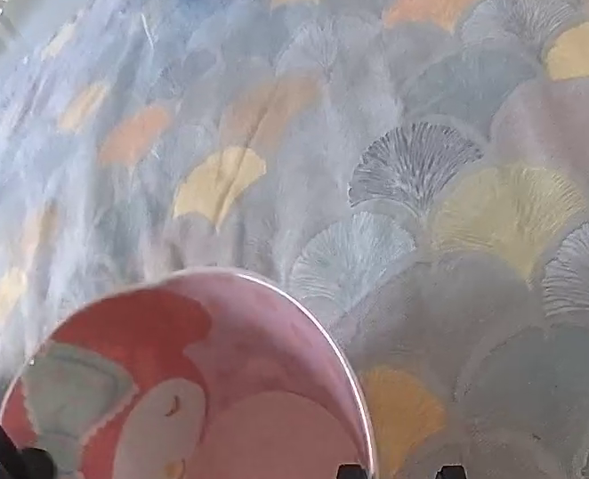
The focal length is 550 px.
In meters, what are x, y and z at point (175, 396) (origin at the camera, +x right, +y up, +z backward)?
(-0.047, -0.058, -0.202)

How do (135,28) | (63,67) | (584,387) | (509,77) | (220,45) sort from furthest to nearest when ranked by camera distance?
(63,67)
(135,28)
(220,45)
(509,77)
(584,387)

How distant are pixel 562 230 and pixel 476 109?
0.07 m

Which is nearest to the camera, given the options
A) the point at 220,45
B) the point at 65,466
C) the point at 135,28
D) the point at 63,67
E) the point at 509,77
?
the point at 65,466

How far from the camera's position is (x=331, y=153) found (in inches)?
9.70

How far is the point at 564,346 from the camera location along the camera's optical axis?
0.532 ft

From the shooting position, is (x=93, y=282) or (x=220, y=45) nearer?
(x=93, y=282)

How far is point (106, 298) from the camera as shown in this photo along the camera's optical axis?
182 mm

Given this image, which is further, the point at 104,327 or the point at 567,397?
the point at 104,327

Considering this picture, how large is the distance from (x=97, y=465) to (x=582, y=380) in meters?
0.18

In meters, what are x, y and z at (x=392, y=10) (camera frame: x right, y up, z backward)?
(0.046, 0.122, -0.269)

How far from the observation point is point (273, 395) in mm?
201

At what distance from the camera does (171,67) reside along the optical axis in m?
0.35

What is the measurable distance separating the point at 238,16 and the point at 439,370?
0.861 feet

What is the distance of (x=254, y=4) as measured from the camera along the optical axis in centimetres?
33.4

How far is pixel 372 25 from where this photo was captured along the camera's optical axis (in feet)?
0.89

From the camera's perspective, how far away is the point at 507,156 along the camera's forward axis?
202mm

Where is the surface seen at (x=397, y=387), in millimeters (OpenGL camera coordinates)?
(36, -52, -186)

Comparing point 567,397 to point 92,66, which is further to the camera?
point 92,66

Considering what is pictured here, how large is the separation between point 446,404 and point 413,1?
0.20m

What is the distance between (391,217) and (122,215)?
0.544ft

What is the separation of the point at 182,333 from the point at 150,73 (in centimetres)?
23.4

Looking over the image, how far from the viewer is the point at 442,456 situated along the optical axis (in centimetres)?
16.8
